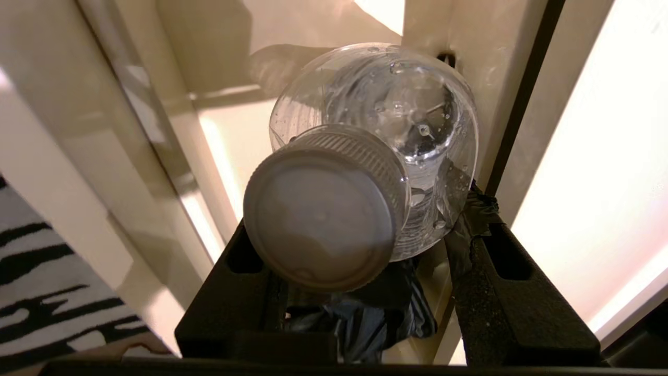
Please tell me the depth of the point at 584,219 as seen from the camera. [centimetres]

It's about 19.4 centimetres away.

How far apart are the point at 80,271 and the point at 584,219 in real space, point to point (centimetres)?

Around 80.4 centimetres.

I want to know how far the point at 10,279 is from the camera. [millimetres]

607 millimetres.

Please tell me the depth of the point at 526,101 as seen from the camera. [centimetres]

Somewhere near 14.2 centimetres.

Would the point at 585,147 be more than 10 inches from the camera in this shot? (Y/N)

N

